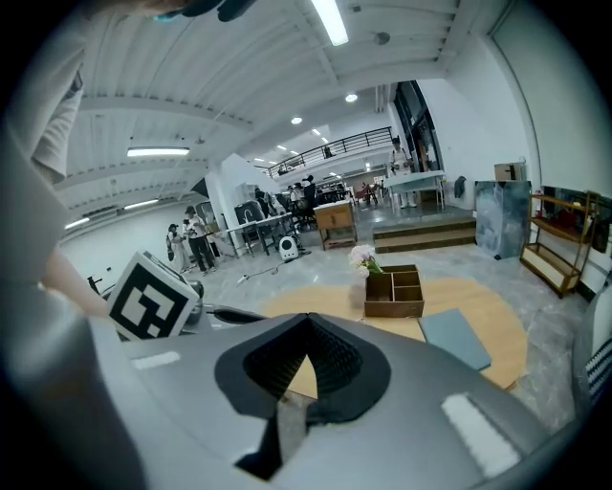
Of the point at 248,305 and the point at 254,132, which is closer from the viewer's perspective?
the point at 248,305

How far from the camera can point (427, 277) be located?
106.3 centimetres

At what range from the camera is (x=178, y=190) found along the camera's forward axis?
3780 millimetres

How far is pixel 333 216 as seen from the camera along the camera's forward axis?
2.166 metres

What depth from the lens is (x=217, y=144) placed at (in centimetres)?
246.8

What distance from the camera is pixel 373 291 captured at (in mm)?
505

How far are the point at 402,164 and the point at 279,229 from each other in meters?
2.888

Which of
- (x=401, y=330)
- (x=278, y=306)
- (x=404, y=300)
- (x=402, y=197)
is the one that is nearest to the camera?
(x=401, y=330)

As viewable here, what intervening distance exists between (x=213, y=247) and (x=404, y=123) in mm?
7146

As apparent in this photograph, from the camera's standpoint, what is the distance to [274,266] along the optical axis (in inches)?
89.75

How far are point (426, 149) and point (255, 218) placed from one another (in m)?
4.978

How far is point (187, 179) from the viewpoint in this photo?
354.6cm

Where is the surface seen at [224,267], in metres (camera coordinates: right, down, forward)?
(-1.859, 0.529, 2.931)

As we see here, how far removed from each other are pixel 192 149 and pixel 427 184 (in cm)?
480.6

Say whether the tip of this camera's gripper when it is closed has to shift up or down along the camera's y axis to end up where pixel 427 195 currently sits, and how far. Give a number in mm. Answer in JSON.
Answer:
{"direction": "up", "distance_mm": 1128}

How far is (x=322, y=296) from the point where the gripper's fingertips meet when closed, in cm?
55.1

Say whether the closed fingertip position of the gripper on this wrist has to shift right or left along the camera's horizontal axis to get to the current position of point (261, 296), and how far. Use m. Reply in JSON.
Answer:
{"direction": "left", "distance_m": 0.516}

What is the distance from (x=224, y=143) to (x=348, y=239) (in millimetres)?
3281

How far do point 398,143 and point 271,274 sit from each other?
11.399 ft

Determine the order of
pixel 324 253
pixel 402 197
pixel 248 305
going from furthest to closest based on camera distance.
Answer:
pixel 402 197, pixel 324 253, pixel 248 305

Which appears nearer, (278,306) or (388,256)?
(278,306)

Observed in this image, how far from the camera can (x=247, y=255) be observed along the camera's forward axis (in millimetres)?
3445

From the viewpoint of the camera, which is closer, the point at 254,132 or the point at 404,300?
the point at 404,300

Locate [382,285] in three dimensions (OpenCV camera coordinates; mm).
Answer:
(273, 153, 482)

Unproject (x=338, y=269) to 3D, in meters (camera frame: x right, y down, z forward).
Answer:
(0.375, 0.311, 1.708)

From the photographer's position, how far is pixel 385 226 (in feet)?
6.976

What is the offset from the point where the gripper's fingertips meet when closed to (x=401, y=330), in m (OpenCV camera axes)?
(0.278, 0.201, 0.235)
